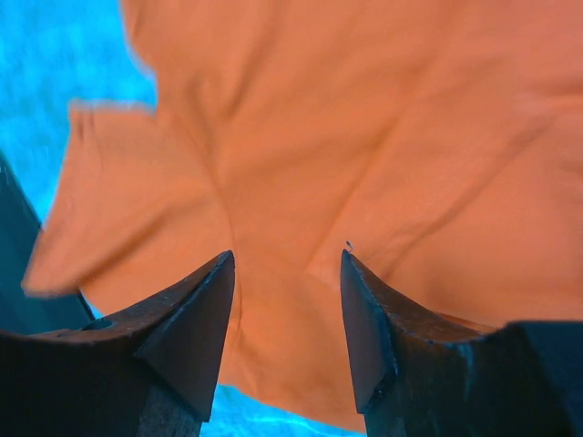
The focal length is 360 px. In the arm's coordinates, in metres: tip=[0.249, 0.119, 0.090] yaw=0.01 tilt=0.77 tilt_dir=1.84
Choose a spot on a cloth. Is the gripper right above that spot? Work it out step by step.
Cloth: pixel (405, 129)
Where the gripper would land: (322, 227)
Gap right in the image ≈ 0.049 m
Gap up in the image ≈ 0.061 m
Image right, in the arm's axes = (cos(yaw), sin(yaw)) = (cos(0.01), sin(0.01)) = (1.000, 0.010)
Image up, in the arm's axes = (-sin(yaw), cos(yaw)) = (-0.010, 1.000)
Move = gap right × image right + gap up × image up = 0.049 × (1.000, 0.010) + 0.061 × (-0.010, 1.000) = (0.048, 0.061) m
Target = tip + move = (0.249, 0.119) + (0.048, 0.061) = (0.297, 0.180) m
Distance to move = √(0.048² + 0.061²) = 0.078 m
Lined up (within 0.02 m)? 0.078 ≥ 0.02, so no
